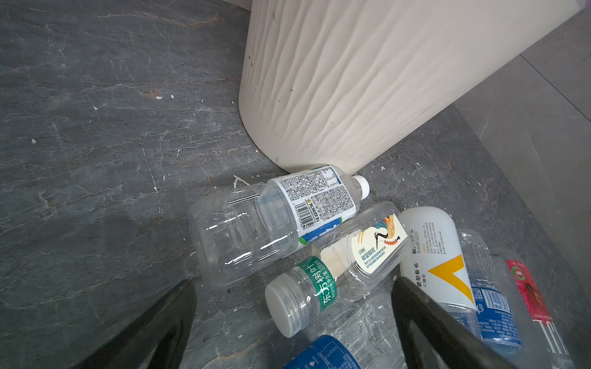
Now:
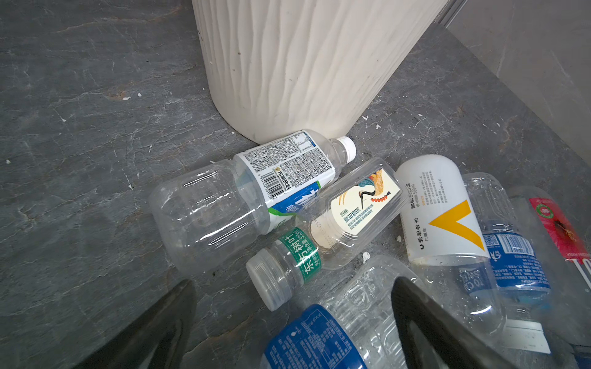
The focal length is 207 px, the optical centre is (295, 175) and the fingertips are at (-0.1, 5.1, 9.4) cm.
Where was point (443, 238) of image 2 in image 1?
[439, 287]
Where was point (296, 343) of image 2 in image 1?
out of view
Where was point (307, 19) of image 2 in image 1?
[366, 82]
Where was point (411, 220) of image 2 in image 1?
[411, 264]
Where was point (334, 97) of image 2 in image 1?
[364, 144]
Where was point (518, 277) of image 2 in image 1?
[497, 331]
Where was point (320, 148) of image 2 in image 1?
[345, 187]
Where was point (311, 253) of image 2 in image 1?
[329, 285]
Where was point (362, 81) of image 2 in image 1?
[391, 135]
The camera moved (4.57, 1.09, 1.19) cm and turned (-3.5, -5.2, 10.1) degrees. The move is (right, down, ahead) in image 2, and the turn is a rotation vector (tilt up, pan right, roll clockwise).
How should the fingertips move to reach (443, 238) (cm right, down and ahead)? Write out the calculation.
In image 1: (439, 287)
Lens distortion: small
Without the rotation = (439, 287) rotated by (3.5, 5.2, -10.1) degrees = (482, 249)
Disparity in x = 482 - 443 = 39 px
Pixels from centre = 482 - 295 = 187 px
Depth = (focal length * move right - pixels from centre * move ahead) / disparity = (207 * 4.57 - 187 * 1.19) / 39 = (945.99 - 222.53) / 39 = 723.46 / 39 = 18.6 cm
Right of the camera ≈ 13.3 cm
Down from the camera ≈ 5.4 cm
Offset = (right, down, depth) - fingertips = (13.3, 5.4, 18.6) - (-0.1, 5.1, 9.4) = (13.4, 0.3, 9.2) cm
If I closed now, would that point be between the fingertips? no
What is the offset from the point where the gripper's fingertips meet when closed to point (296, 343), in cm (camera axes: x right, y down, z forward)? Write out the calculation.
In image 1: out of view, so can't triangulate
Depth by eye ≈ 12.8 cm
Right of the camera ≈ 0.1 cm
Down from the camera ≈ 9.7 cm
Offset = (right, down, depth) - fingertips = (0.1, 9.7, 12.8) - (-0.1, 5.1, 9.4) = (0.2, 4.6, 3.4) cm
If I closed now, would that point be between the fingertips? no
